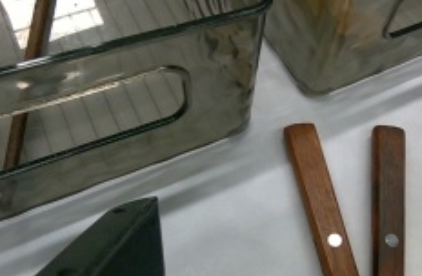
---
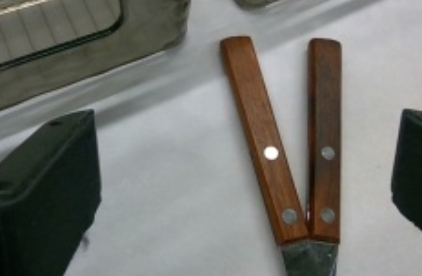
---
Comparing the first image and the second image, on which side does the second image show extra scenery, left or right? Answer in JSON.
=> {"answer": "right"}
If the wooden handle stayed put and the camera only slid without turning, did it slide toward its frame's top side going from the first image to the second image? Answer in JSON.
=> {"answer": "no"}
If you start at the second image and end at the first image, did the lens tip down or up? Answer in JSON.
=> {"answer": "up"}
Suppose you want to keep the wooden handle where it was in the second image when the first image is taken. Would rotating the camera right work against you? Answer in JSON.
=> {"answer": "no"}
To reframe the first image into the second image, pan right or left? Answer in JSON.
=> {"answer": "right"}
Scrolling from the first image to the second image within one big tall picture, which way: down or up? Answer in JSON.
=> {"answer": "down"}
